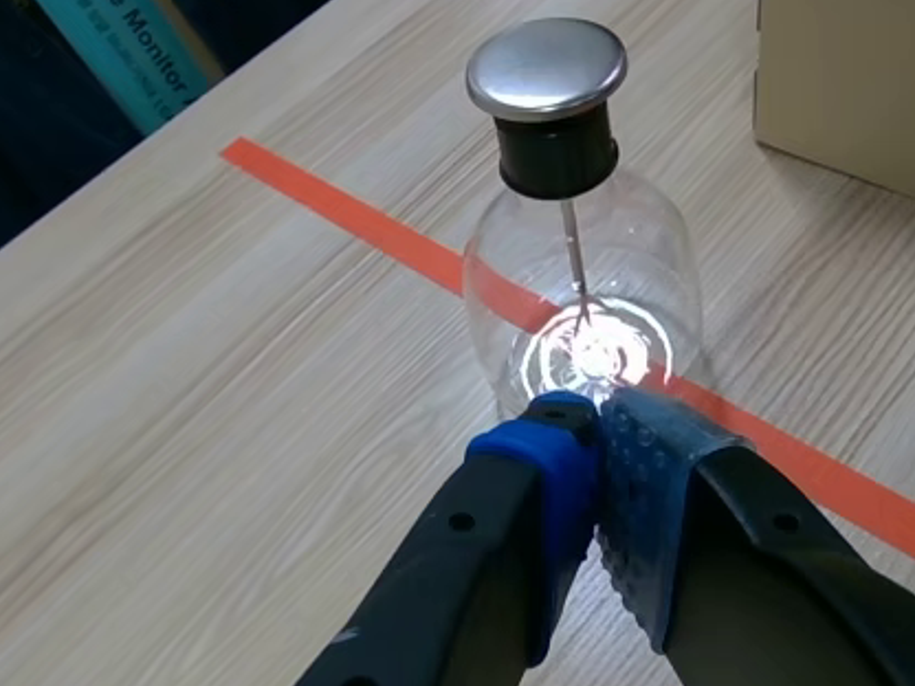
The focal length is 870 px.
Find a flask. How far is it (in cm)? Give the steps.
Position in the image: (579, 264)
Endpoints: (478, 225), (665, 196)
Size in pixels = sqrt((665 - 478)^2 + (225 - 196)^2) = 189 px
Real size ≈ 6.9 cm
Depth = focal length * real size / size in pixels = 870 * 6.9 / 189 = 31.8 cm
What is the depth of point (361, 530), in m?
0.358
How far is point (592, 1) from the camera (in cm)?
54.3
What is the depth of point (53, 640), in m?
0.357
